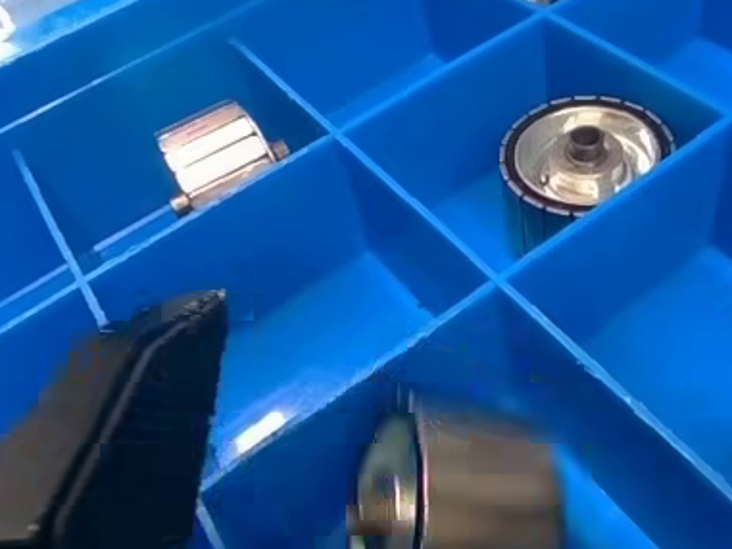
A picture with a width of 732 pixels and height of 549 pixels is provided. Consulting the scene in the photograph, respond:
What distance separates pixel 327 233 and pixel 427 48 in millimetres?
76

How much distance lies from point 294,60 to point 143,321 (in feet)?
0.410

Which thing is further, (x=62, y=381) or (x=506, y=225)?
(x=506, y=225)

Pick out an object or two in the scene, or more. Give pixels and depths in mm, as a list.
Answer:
- blurred roller [456,544]: 106 mm

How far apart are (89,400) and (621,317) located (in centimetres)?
11.6

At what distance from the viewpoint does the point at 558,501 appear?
0.111 m

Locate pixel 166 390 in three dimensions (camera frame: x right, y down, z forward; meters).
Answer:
(-0.020, 0.012, 0.080)

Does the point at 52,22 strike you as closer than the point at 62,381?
No

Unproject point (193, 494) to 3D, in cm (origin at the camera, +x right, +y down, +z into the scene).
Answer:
(-1.9, 2.4, 8.7)

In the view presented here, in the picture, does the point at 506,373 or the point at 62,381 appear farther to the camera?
the point at 506,373

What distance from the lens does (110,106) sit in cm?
17.4

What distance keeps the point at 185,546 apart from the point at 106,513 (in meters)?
0.020

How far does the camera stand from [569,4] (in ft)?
0.567

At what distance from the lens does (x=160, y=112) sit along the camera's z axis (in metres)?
0.180

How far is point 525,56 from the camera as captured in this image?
0.173 m

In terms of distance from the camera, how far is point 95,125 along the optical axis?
17.4cm

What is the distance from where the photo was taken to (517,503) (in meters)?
0.109

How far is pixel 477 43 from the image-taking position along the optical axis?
7.73 inches
